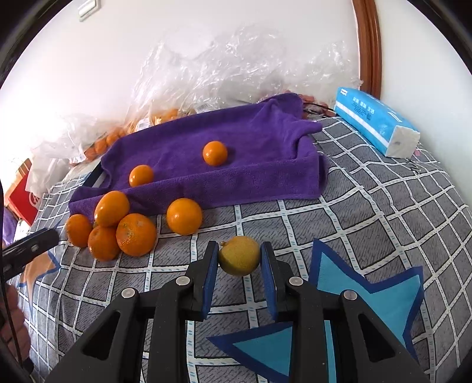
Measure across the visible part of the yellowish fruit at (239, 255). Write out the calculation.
Physical size ≈ 2.6 cm
Edge pixels: (239, 235), (239, 276)
Apparent size = 276 - 235 = 41 px
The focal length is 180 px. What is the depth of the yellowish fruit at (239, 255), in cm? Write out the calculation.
Distance from the camera = focal length × physical size / apparent size = 180 × 2.6 / 41 = 11.4 cm
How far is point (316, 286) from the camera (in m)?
0.111
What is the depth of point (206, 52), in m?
0.335
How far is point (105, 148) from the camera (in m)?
0.382
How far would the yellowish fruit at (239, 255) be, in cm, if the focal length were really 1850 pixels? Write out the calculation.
Distance from the camera = focal length × physical size / apparent size = 1850 × 2.6 / 41 = 117.3 cm
